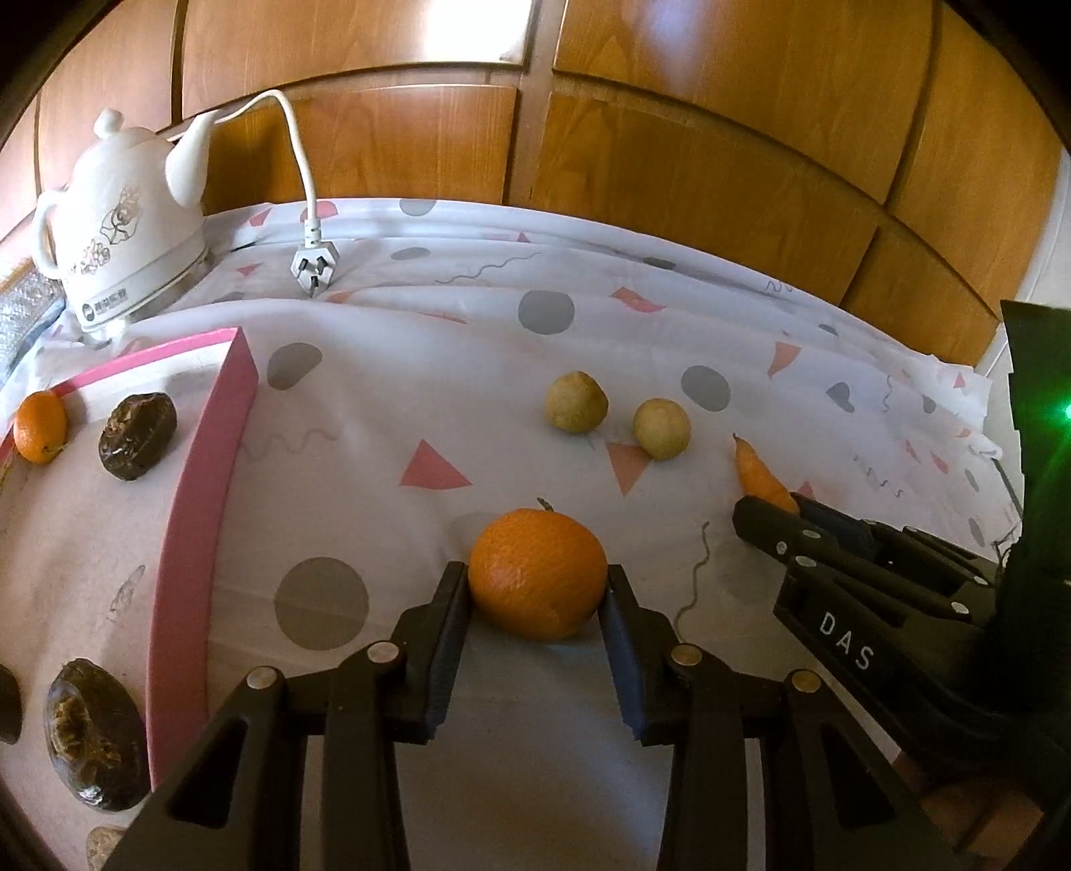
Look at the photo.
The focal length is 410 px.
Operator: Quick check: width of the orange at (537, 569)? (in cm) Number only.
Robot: 3.8
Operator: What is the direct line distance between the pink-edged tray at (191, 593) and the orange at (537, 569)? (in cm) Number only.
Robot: 10.1
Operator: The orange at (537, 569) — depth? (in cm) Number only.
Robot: 10.3
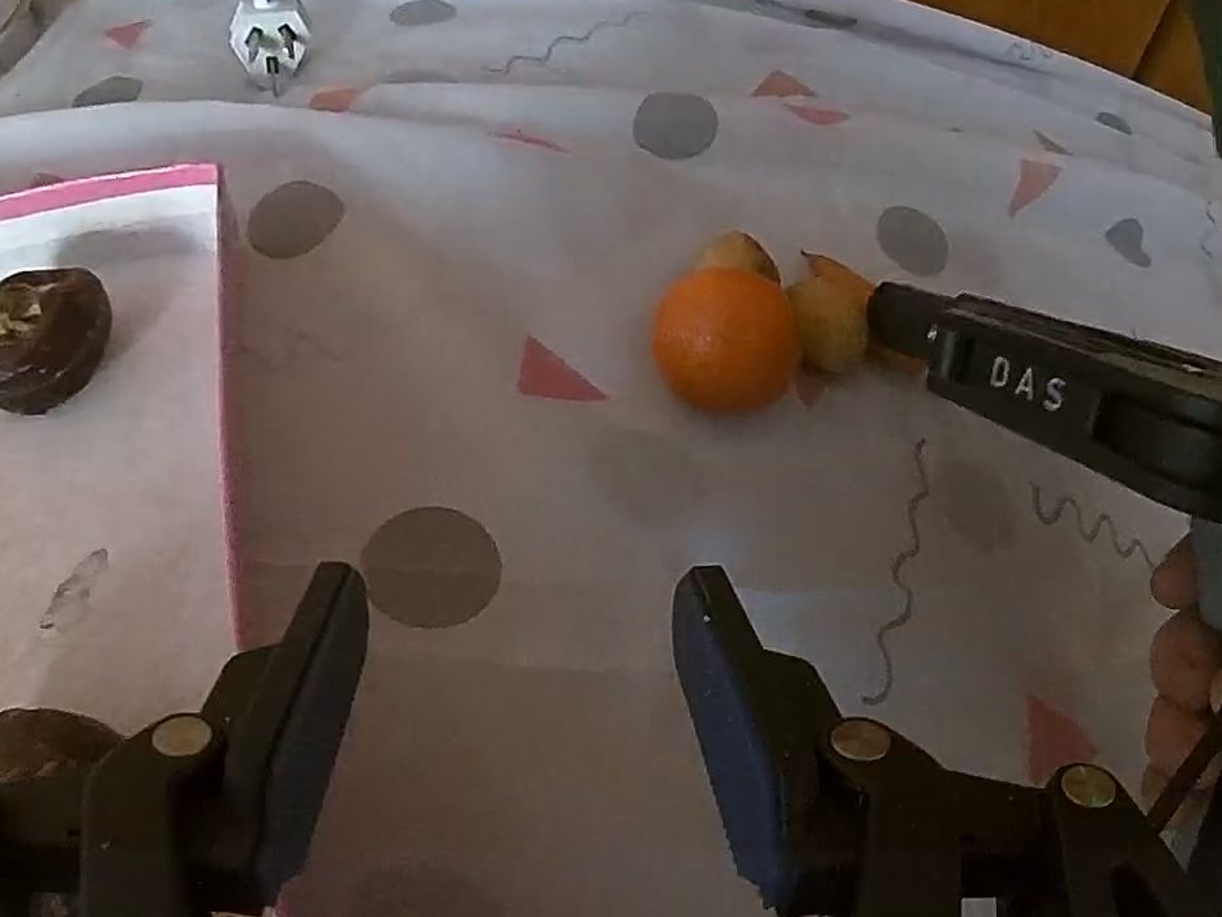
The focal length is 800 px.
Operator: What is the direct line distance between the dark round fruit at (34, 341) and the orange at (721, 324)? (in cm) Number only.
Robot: 16.9
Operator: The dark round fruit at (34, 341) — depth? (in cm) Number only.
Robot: 17.1
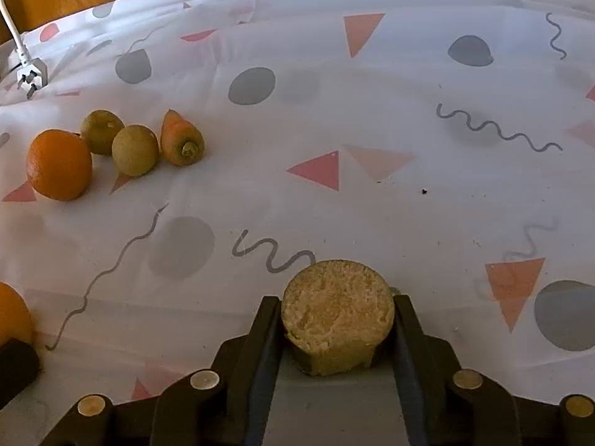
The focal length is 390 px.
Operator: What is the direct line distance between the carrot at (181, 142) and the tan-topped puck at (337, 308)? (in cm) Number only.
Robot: 11.6
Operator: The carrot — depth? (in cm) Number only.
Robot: 17.2
